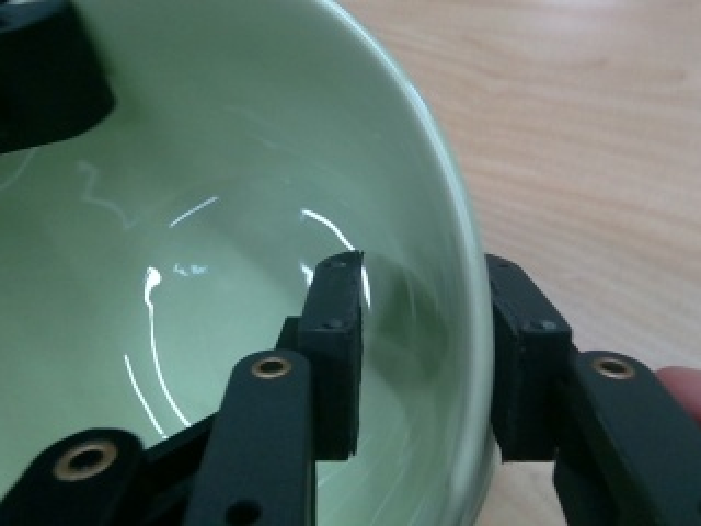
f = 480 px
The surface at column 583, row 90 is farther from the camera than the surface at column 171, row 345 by 84 millimetres.
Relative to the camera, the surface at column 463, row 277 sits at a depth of 79 millimetres.
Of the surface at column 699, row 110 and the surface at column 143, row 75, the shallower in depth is the surface at column 143, row 75.
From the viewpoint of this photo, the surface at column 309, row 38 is 100 millimetres away.
